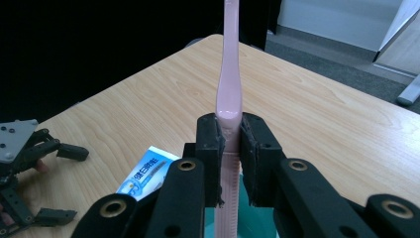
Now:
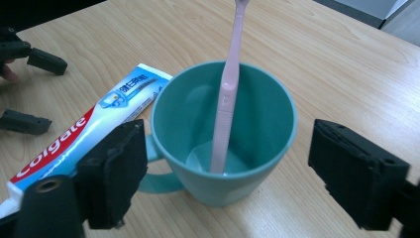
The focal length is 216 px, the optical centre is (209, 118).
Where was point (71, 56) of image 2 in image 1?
[91, 140]
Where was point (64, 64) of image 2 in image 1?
[87, 153]
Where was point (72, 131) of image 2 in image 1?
hidden
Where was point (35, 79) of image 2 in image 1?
[61, 166]
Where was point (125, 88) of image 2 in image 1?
[139, 175]
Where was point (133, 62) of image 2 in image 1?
[144, 144]
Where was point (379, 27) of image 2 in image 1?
[374, 60]
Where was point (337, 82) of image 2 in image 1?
[328, 151]
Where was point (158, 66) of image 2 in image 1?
[167, 146]
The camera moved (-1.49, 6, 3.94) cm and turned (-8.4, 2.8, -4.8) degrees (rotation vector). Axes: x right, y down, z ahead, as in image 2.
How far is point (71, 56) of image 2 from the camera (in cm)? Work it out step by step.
Match in image 1: (91, 140)
Lens distortion: small
Corrected for the turn = (91, 140) rotated by (8.4, -2.8, 4.8) degrees = (77, 98)
Parallax in y = 98 - 56 = 42 px
Pixels from centre = 98 - 118 = -20 px
Depth = (focal length * move down - pixels from centre * move ahead) / parallax = (216 * 6 - (-20) * 3.94) / 42 = (1296 - (-78.8)) / 42 = 1374.8 / 42 = 32.7 cm
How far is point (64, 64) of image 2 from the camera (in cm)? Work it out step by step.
Match in image 1: (87, 153)
Lens distortion: small
Corrected for the turn = (87, 153) rotated by (8.4, -2.8, 4.8) degrees = (73, 111)
Parallax in y = 111 - 64 = 47 px
Pixels from centre = 111 - 118 = -7 px
Depth = (focal length * move down - pixels from centre * move ahead) / parallax = (216 * 6 - (-7) * 3.94) / 47 = (1296 - (-27.58)) / 47 = 1323.58 / 47 = 28.2 cm
